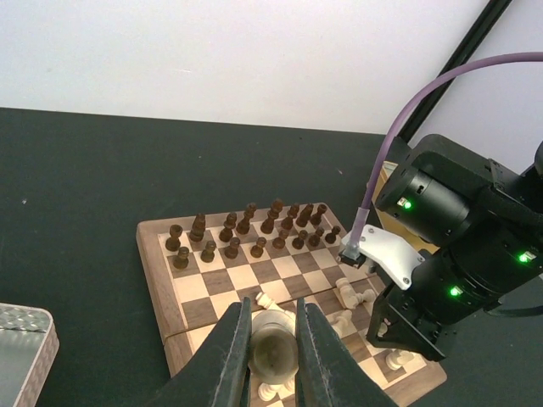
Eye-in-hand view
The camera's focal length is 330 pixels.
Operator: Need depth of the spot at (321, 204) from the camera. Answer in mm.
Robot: 483 millimeters.
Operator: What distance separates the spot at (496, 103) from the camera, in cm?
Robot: 74.7 centimeters.
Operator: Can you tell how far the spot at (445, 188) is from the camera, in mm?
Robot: 233 millimeters.
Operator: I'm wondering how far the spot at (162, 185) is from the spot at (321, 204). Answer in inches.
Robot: 9.1 inches.
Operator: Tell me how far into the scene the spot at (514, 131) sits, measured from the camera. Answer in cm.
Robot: 71.8 centimeters.
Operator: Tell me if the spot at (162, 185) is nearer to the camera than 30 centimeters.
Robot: No.
